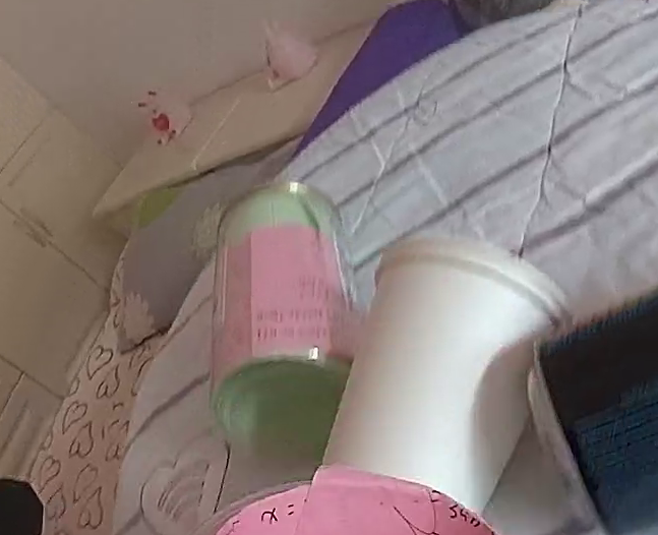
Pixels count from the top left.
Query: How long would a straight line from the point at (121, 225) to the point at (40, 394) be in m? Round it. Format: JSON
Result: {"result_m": 0.6}
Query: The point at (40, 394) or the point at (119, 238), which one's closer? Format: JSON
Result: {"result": "point at (40, 394)"}
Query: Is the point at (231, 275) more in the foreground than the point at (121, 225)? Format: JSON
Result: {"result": true}
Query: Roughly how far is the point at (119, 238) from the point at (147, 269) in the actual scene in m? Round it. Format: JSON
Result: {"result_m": 0.9}
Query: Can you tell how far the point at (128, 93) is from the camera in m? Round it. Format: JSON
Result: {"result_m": 1.9}
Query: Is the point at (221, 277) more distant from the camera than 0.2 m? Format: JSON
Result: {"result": true}
